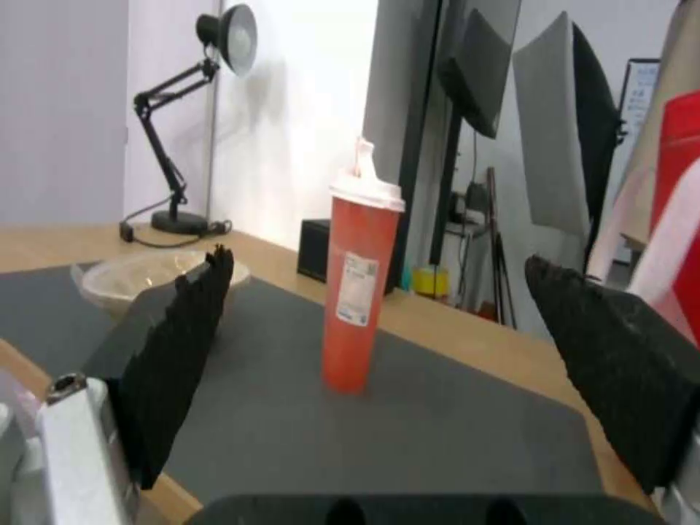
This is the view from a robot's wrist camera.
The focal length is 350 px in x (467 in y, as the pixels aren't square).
Query: How far away from the viewer does the white bowl located at <113, 283> sit?
1. 0.628 m 2. 0.942 m 3. 0.419 m
Result: 3
Query: Can you estimate how wide the red cup located at <367, 205> actually is?
1. 0.284 m 2. 0.137 m 3. 0.588 m 4. 0.066 m
Result: 4
Query: If you stretched a string from the white bowl located at <113, 283> straight to the red cup located at <367, 205>, how long would it be?
1. 0.212 m 2. 0.311 m
Result: 2
